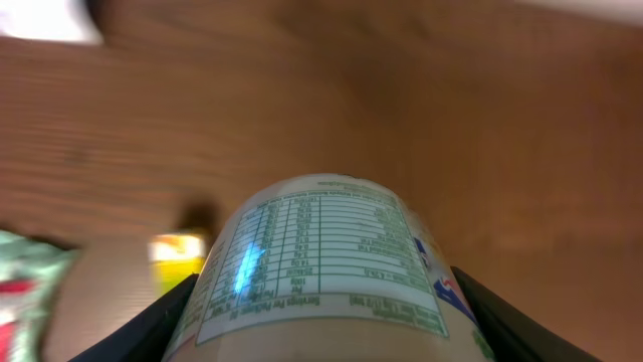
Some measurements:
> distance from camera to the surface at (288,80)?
38.2 centimeters
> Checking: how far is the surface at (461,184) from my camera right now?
41.7 centimeters
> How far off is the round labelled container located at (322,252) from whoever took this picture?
7.0 centimeters
